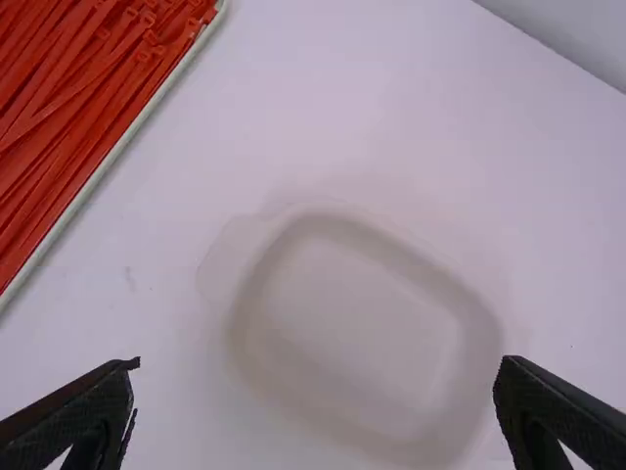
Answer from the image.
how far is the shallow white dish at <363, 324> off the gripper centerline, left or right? right: 0.035 metres
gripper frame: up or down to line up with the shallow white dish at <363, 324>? down
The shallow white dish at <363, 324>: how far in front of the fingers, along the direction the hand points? ~0.161 metres
